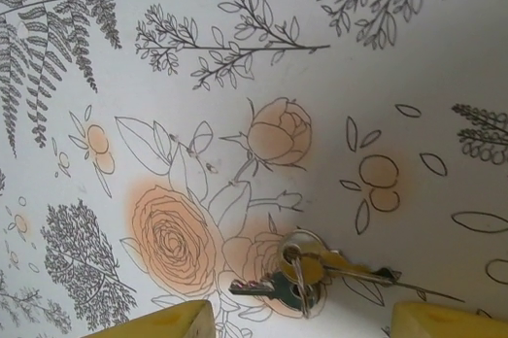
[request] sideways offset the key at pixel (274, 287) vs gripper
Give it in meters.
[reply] 0.008 meters to the left
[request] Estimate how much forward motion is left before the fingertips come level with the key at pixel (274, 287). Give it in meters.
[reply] Around 0.014 meters
